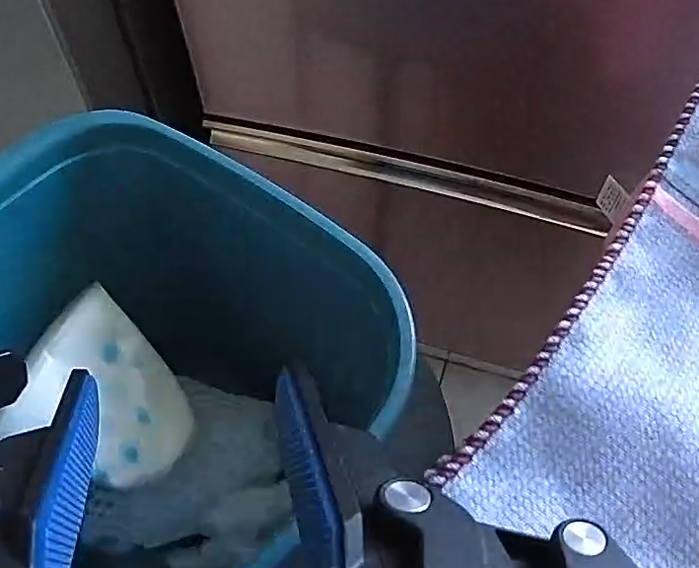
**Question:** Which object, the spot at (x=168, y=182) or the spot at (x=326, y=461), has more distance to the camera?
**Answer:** the spot at (x=168, y=182)

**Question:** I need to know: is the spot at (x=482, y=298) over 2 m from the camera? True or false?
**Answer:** false

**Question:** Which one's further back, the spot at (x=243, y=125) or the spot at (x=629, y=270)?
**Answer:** the spot at (x=243, y=125)

